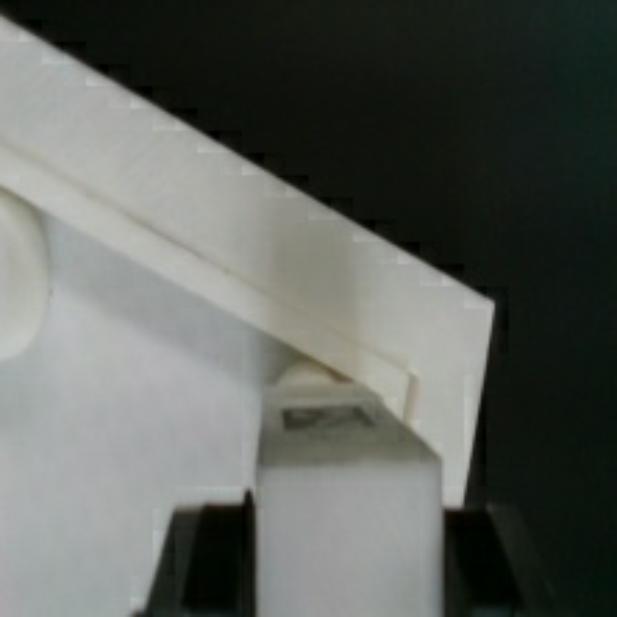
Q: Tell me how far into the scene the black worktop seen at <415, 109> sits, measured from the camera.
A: 16.4 cm.
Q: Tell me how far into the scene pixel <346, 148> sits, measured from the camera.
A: 16.4 cm.
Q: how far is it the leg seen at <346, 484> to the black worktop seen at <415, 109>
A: 11.8 cm.
